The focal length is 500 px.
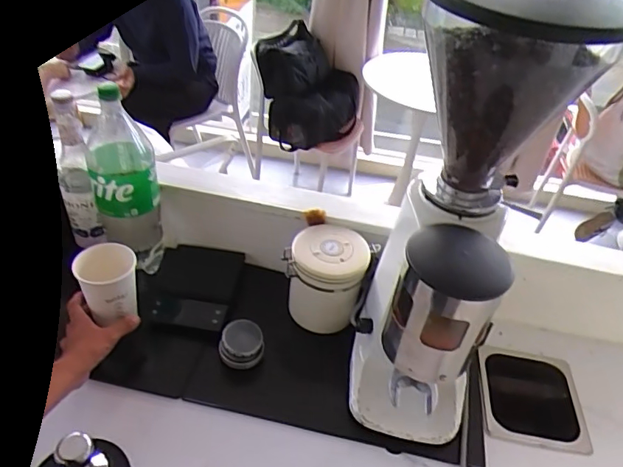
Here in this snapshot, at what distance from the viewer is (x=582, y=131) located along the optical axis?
2.104 m

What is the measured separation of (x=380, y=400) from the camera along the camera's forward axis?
28.57 inches

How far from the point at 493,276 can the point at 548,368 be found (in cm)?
38.9

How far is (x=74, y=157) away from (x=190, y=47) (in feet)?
4.325

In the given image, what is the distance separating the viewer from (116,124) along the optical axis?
0.748m

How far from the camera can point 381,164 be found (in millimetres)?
2424

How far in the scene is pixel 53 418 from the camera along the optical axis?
2.200ft

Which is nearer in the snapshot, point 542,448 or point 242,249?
point 542,448

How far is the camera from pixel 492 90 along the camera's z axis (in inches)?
19.70

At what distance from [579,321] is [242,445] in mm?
620

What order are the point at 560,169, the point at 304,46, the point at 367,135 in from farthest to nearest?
1. the point at 560,169
2. the point at 367,135
3. the point at 304,46

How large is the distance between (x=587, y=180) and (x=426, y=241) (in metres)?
1.740

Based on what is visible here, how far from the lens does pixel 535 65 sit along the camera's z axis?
479 mm

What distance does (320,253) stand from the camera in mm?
779

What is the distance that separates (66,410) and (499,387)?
651 mm

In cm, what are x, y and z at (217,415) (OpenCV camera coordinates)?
(-13.3, 26.0, 71.4)

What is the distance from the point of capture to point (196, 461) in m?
0.670

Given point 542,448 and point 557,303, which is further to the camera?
point 557,303

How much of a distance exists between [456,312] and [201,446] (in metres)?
0.393

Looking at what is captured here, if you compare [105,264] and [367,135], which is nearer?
[105,264]

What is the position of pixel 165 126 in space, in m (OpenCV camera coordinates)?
(-0.565, -0.415, 1.943)

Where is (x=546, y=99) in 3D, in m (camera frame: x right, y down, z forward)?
(0.231, -0.132, 0.492)

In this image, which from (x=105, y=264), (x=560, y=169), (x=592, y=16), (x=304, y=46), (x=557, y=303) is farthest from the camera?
(x=560, y=169)
